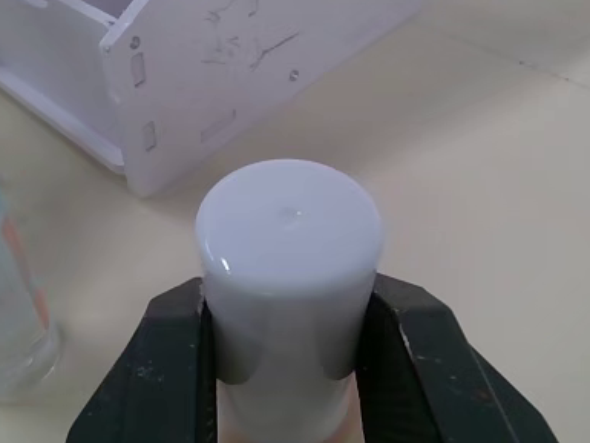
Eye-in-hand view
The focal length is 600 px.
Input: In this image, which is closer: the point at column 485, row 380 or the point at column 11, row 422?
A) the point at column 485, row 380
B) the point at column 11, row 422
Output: A
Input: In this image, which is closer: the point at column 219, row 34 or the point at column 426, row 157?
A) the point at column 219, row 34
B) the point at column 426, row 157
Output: A
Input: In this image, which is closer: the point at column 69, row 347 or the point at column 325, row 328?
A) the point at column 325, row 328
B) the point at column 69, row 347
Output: A
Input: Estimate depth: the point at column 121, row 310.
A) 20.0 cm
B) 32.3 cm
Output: A
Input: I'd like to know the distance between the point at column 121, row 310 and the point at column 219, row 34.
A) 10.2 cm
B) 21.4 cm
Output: A
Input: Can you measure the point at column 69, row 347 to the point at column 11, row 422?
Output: 2.9 cm.
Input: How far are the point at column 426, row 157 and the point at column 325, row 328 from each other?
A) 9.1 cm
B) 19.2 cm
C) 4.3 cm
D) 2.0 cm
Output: B
